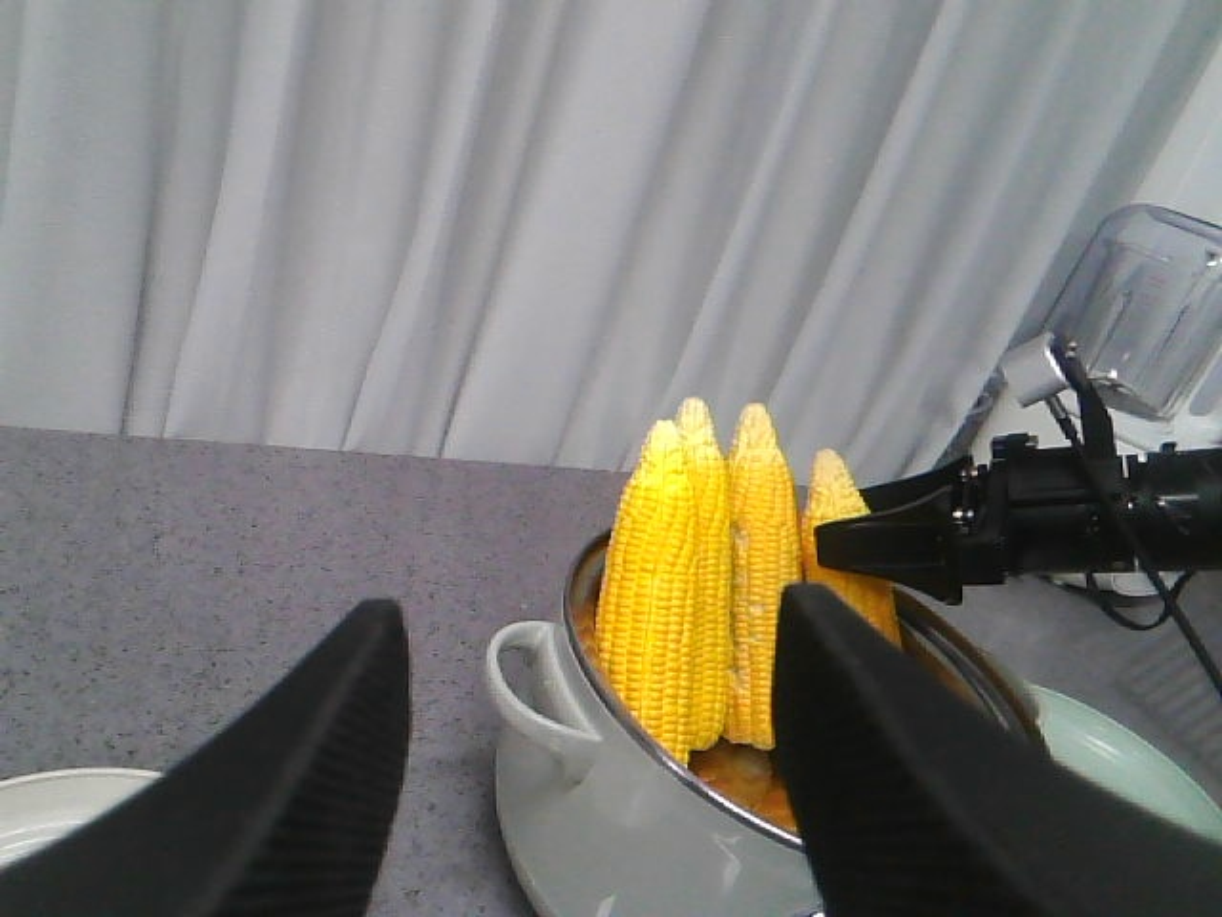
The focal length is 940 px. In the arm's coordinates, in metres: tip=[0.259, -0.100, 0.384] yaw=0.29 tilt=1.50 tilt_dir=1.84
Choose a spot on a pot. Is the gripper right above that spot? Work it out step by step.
Pot: at (613, 830)
Going straight down, the gripper lands: below the picture
Error right in the picture ~ 0.081 m
Error up in the picture ~ 0.171 m
Picture right, in the arm's axes = (cos(yaw), sin(yaw)) = (cos(0.29), sin(0.29)) = (0.958, 0.286)
Picture up, in the arm's axes = (-sin(yaw), cos(yaw)) = (-0.286, 0.958)
Move = error right * picture right + error up * picture up = 0.081 * (0.958, 0.286) + 0.171 * (-0.286, 0.958) = (0.029, 0.187) m
New position = tip + move = (0.259, -0.100) + (0.029, 0.187) = (0.288, 0.087) m
Distance to move = sqrt(0.029**2 + 0.187**2) = 0.189 m
Lined up (within 0.02 m)? 0.189 >= 0.02, so no
